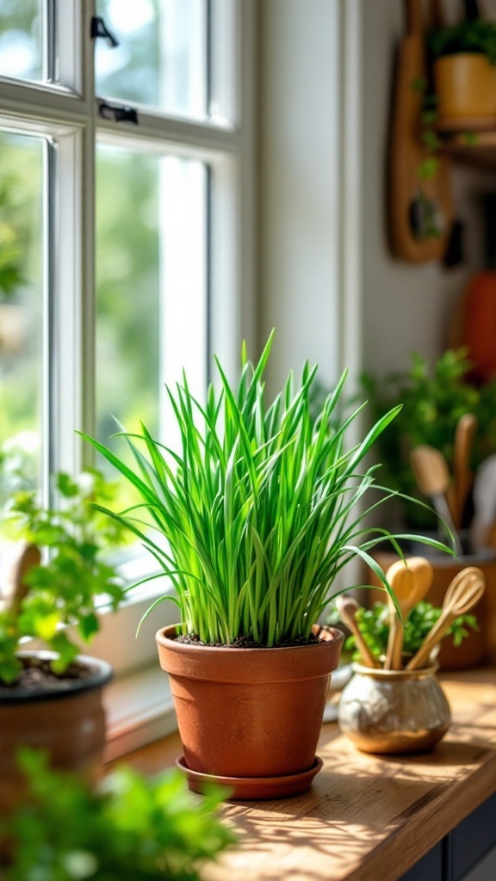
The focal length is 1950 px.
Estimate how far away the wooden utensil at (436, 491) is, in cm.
206.7
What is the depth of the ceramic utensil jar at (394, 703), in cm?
174.4
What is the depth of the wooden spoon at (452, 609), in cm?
176.4
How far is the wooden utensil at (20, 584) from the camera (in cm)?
151.6
